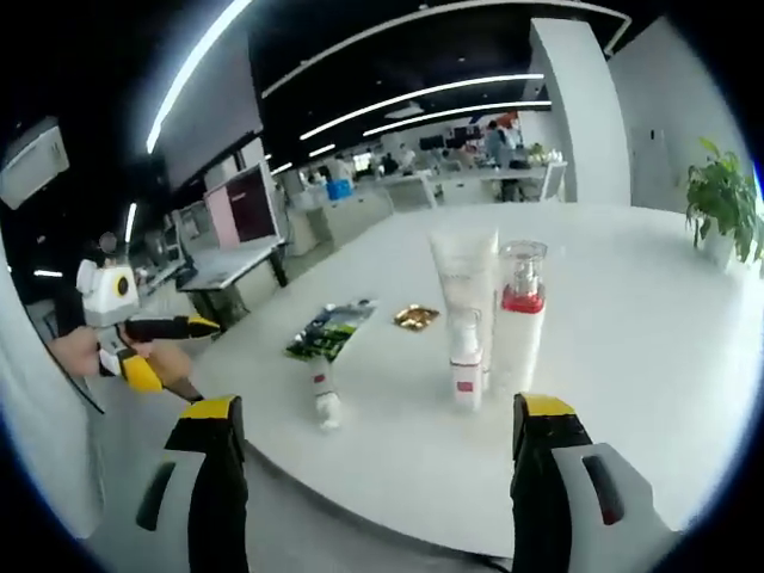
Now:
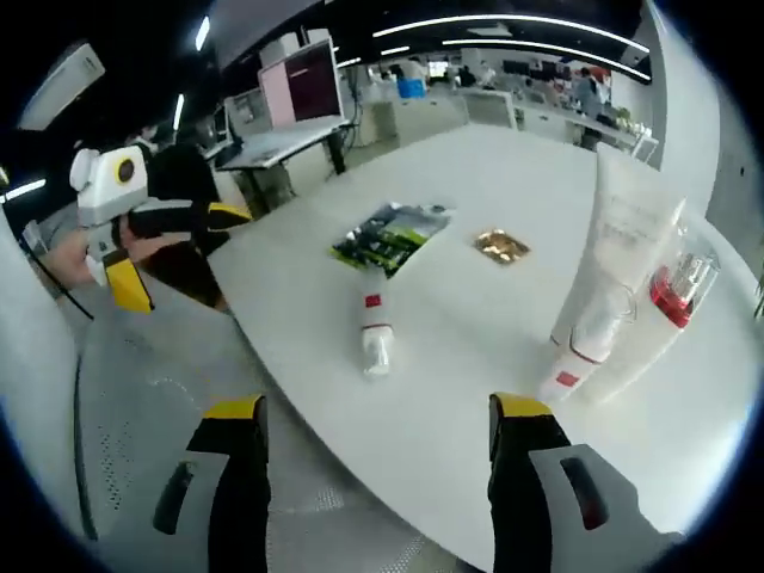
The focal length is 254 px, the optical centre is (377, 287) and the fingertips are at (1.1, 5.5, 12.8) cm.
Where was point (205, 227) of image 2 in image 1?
[187, 335]
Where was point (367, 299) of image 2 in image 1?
[315, 378]
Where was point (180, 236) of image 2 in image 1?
[166, 344]
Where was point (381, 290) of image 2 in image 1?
[325, 370]
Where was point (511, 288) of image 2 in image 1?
[426, 345]
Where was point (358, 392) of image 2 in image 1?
[318, 443]
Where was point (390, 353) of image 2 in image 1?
[338, 411]
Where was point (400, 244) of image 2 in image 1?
[336, 336]
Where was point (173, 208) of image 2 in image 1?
[160, 319]
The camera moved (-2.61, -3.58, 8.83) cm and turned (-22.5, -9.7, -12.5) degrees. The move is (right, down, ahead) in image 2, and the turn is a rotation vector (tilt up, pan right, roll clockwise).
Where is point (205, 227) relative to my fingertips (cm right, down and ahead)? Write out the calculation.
Same point in image 1: (187, 335)
Lens distortion: too large to triangulate
Estimated depth ≈ 21.2 cm
Right of the camera ≈ -17.7 cm
Down from the camera ≈ -6.2 cm
From the fingertips = (right, down, depth) - fingertips = (-17.7, -6.2, 21.2) - (1.1, 5.5, 12.8) = (-18.8, -11.7, 8.4) cm
Would closing now pinch that exact spot? no
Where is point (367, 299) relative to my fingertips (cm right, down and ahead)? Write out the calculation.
Same point in image 1: (315, 378)
Lens distortion: too large to triangulate
Estimated depth ≈ 24.8 cm
Right of the camera = (x - centre x) * depth / focal length = (367 - 377) * 24.8 / 254 = -1.0 cm
Down from the camera = (y - centre y) * depth / focal length = (299 - 287) * 24.8 / 254 = 1.2 cm
From the fingertips = (right, down, depth) - fingertips = (-1.0, 1.2, 24.8) - (1.1, 5.5, 12.8) = (-2.1, -4.3, 12.0) cm
Would closing now pinch that exact spot? no
